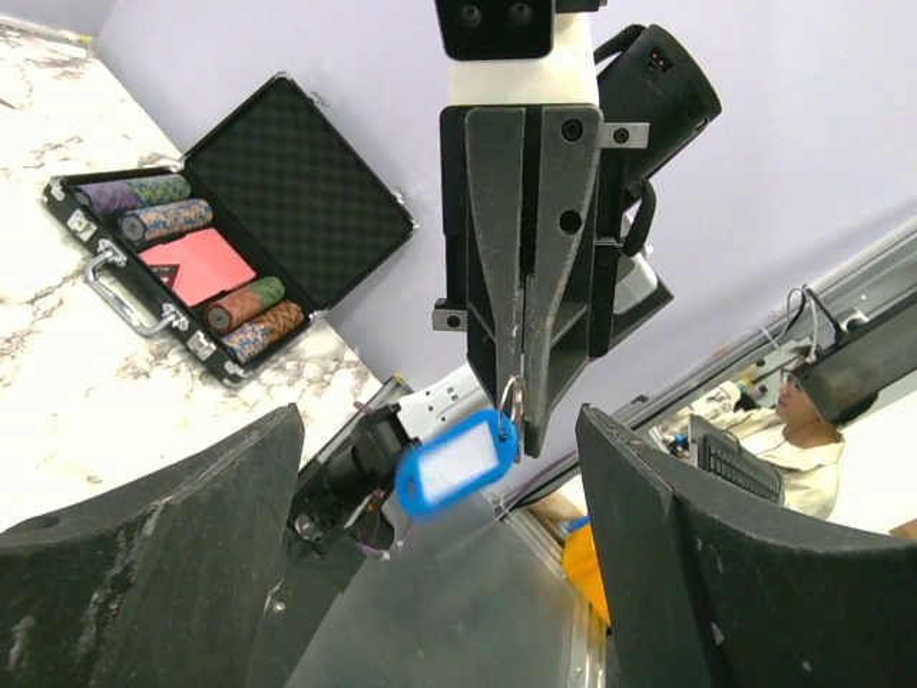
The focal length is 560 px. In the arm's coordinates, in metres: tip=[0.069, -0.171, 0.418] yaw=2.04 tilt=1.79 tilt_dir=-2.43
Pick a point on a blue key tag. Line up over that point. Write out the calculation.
Blue key tag: at (473, 455)
Spot straight below the gripper: below the image
Offset right in the image ≈ 0.016 m
Offset up in the image ≈ 0.000 m
Image right, in the arm's axes = (cos(yaw), sin(yaw)) = (cos(2.04), sin(2.04)) = (-0.452, 0.892)
Image up, in the arm's axes = (-sin(yaw), cos(yaw)) = (-0.892, -0.452)
Move = offset right * image right + offset up * image up = 0.016 * (-0.452, 0.892) + 0.000 * (-0.892, -0.452) = (-0.007, 0.014) m
Goal = tip + move = (0.069, -0.171) + (-0.007, 0.014) = (0.062, -0.157) m
Length of the move = sqrt((-0.007)^2 + 0.014^2) = 0.016 m
Lined up already (within 0.02 m)? 0.016 < 0.02, so yes
